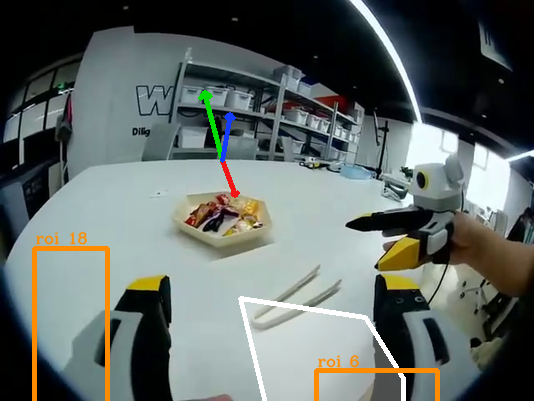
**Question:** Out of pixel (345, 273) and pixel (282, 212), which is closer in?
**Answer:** pixel (345, 273)

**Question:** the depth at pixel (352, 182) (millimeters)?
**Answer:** ~1127 mm

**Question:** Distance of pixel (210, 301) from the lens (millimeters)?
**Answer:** ~180 mm

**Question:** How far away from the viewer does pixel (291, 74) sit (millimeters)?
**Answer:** ~2343 mm

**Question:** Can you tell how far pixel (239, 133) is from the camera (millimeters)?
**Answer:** ~2609 mm

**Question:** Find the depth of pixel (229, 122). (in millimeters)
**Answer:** ~2677 mm

